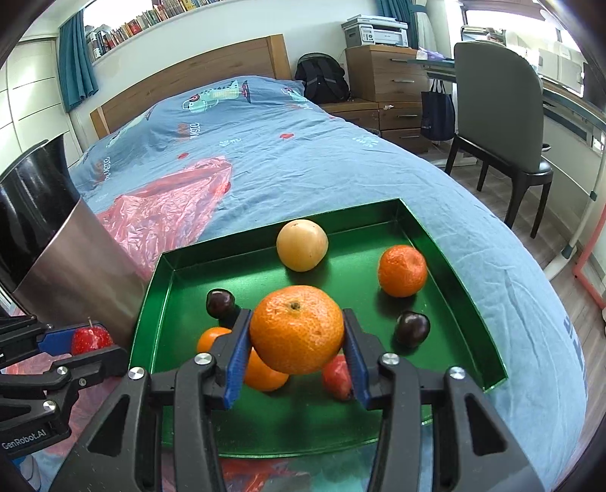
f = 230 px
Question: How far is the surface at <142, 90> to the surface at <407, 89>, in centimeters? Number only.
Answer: 186.4

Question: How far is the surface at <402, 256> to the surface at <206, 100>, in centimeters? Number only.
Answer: 125.4

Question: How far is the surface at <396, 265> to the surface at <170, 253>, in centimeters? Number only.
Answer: 25.0

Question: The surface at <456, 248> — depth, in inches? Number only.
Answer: 8.1

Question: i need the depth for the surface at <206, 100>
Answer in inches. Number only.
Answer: 37.8

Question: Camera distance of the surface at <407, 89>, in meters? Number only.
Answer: 1.161

